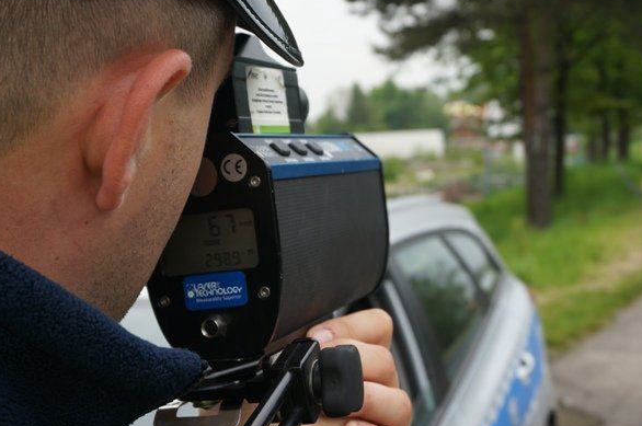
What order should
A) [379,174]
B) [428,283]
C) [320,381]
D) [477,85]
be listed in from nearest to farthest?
1. [320,381]
2. [379,174]
3. [428,283]
4. [477,85]

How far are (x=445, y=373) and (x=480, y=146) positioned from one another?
27460mm

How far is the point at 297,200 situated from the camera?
948mm

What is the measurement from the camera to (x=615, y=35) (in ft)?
67.9

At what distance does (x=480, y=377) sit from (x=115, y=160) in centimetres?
260

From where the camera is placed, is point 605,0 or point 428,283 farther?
point 605,0

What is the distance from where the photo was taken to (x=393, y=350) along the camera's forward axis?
270cm

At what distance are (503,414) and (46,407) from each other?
2577mm

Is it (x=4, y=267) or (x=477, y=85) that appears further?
(x=477, y=85)

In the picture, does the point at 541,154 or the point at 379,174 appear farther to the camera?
the point at 541,154

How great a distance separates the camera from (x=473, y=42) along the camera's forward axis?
17717 millimetres

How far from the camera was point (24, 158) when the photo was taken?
0.72m

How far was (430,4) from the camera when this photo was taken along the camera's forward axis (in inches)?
655

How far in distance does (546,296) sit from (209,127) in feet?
31.7

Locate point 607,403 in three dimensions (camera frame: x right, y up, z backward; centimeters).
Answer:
(195, -130, -640)

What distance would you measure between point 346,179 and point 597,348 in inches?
289

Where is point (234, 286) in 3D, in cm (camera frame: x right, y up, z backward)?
(-8, -7, -93)

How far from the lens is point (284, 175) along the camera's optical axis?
0.92m

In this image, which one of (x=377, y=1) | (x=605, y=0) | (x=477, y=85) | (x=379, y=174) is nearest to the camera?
(x=379, y=174)

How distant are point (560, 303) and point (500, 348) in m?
6.42

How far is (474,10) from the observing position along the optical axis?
53.1 feet

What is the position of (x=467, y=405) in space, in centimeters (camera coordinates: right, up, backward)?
(45, -59, -292)

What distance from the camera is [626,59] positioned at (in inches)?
969
